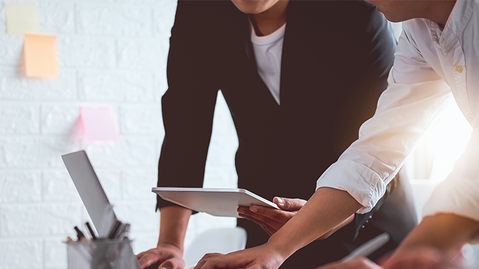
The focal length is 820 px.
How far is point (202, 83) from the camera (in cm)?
192.9
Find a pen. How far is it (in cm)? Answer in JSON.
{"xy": [356, 253], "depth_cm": 103.4}
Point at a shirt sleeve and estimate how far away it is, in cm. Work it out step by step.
Location: (390, 128)
Edges: (351, 194), (427, 64)
Size in the image = sqrt((427 - 351)**2 + (194 - 64)**2) = 151 px
Physical size ~ 26.0 cm
Distance from the camera = focal length * physical size / size in the image = 820 * 26.0 / 151 = 141.2 cm
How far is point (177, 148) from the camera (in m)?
1.88
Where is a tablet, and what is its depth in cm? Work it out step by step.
Location: (213, 199)
Edges: (152, 190), (277, 206)
Size in the image = sqrt((277 - 152)**2 + (206 - 190)**2) = 126 px
Physical size ~ 21.5 cm
Distance from the camera = focal length * physical size / size in the image = 820 * 21.5 / 126 = 139.9 cm
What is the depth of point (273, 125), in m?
1.92
